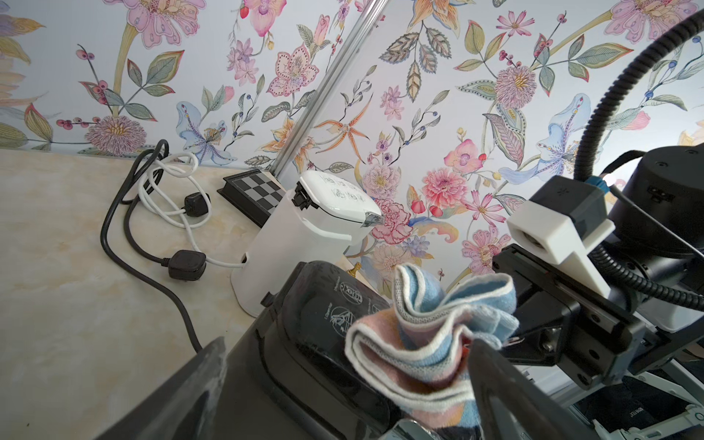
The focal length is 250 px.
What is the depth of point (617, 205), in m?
0.20
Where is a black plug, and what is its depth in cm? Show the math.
Position in the image: (187, 263)
Edges: (182, 280), (184, 250)
Size in the image = √((184 - 182)² + (280 - 250)²) = 30 px
True size ≈ 4.2 cm
Distance = focal length · true size / size in the image = 250 · 4.2 / 30 = 35.0 cm
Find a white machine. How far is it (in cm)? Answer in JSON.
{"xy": [326, 214], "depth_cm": 35.3}
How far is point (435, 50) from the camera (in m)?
0.69
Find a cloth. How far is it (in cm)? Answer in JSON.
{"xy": [404, 359], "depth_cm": 13.0}
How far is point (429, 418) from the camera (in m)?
0.14
